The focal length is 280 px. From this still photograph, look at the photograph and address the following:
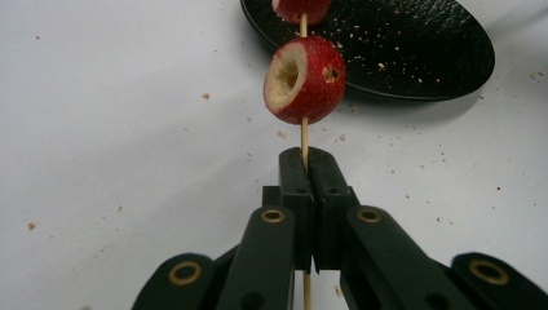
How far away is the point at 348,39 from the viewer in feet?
0.73

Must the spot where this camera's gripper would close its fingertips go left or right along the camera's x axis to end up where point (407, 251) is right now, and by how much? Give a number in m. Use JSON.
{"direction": "right", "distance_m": 0.017}

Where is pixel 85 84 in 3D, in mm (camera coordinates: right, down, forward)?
(-115, -43, 169)

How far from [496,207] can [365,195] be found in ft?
0.26

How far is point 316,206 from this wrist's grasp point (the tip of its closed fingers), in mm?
36

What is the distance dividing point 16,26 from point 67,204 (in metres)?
0.15

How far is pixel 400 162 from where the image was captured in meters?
0.17

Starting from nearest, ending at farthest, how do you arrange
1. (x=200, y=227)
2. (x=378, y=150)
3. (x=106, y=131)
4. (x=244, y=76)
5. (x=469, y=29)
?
1. (x=200, y=227)
2. (x=106, y=131)
3. (x=378, y=150)
4. (x=244, y=76)
5. (x=469, y=29)

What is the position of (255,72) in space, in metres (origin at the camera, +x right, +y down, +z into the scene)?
(-0.013, -0.058, 0.198)

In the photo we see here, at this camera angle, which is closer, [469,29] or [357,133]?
[357,133]

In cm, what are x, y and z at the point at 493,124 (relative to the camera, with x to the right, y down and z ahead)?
(16.1, -2.3, 20.4)

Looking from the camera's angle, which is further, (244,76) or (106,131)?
(244,76)

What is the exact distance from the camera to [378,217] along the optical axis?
0.219 ft

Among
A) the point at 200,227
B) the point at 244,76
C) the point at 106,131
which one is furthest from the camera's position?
the point at 244,76

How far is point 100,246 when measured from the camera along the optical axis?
12.0 centimetres

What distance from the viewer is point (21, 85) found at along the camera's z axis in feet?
0.53

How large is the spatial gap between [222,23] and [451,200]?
20.6 centimetres

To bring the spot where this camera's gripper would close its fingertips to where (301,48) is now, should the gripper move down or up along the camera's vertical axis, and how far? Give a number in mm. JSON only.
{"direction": "up", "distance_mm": 38}

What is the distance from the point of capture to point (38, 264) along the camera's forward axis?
0.11 m

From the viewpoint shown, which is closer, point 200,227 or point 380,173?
point 200,227

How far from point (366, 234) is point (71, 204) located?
0.432ft

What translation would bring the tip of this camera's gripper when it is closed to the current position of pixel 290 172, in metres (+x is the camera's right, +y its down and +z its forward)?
(-0.005, -0.002, -0.027)

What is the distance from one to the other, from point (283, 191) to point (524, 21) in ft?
1.32

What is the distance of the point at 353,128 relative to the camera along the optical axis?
18.1cm

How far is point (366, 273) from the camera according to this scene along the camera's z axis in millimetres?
57

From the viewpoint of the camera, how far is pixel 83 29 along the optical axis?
19.8 centimetres

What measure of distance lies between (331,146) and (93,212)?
0.13m
